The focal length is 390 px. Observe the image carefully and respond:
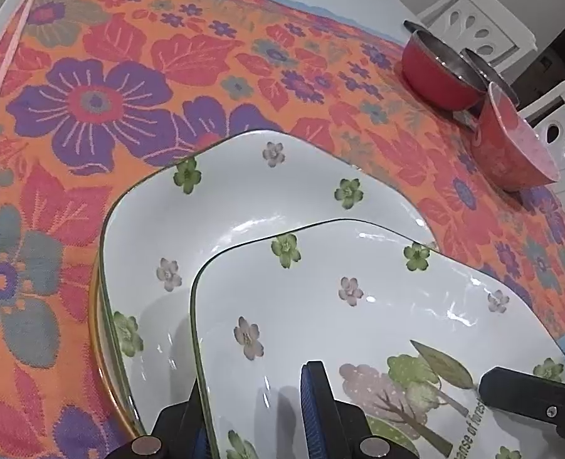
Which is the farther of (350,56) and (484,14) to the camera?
(484,14)

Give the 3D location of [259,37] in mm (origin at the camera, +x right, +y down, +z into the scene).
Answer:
(-20, -195, 356)

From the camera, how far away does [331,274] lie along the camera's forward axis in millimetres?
173

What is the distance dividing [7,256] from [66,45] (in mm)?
189

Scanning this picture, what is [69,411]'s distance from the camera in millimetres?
125

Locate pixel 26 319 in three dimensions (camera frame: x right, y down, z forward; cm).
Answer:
(-11.1, 3.6, 13.7)

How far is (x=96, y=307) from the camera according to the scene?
13.0cm

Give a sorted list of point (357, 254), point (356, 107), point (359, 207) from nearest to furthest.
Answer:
point (357, 254) < point (359, 207) < point (356, 107)

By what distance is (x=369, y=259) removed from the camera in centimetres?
18.3

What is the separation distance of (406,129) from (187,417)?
361 millimetres

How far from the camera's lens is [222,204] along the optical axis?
179 mm

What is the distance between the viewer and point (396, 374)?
0.155 meters

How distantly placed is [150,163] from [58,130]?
0.063m

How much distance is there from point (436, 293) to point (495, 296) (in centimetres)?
3.8

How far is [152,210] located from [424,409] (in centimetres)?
14.3

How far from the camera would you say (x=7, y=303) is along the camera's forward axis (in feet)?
0.448

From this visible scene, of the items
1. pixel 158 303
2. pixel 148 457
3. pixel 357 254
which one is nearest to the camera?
pixel 148 457

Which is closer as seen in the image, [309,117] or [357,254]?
[357,254]

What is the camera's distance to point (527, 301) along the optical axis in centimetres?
31.9

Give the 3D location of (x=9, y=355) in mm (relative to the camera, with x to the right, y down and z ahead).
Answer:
(-114, 49, 125)

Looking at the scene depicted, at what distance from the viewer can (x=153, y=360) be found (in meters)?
0.125

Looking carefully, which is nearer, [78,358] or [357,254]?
[78,358]

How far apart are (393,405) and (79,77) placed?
27.3cm
